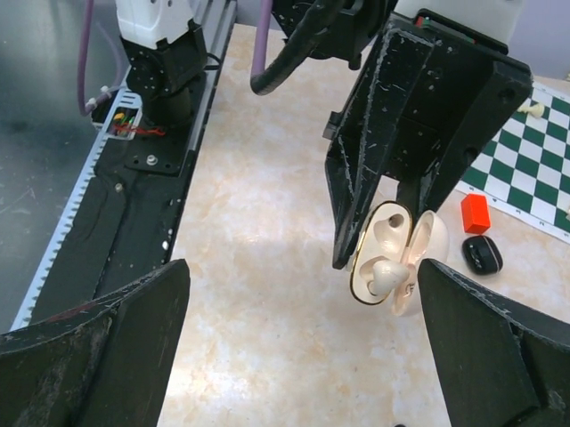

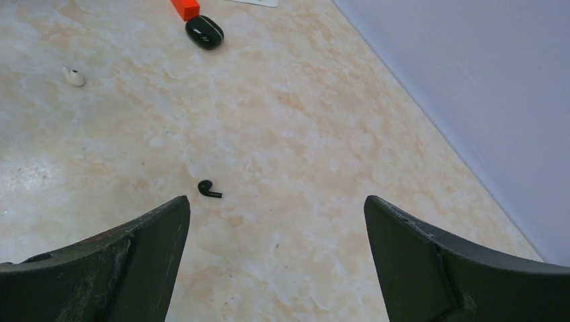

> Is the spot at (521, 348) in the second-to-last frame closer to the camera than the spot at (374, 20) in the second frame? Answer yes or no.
Yes
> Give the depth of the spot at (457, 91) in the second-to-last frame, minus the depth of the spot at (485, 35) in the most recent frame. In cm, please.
-27.4 cm
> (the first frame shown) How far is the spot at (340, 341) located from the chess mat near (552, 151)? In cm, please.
Roughly 48.8 cm
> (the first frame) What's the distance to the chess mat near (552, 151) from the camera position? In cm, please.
Roughly 60.2 cm
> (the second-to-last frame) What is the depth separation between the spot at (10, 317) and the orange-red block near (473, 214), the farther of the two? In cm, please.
Roughly 8.7 cm
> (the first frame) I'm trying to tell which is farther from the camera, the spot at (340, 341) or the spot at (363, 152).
The spot at (340, 341)
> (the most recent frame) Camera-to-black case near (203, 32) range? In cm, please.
Roughly 41.8 cm
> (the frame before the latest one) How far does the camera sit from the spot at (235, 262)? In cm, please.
Roughly 46.3 cm
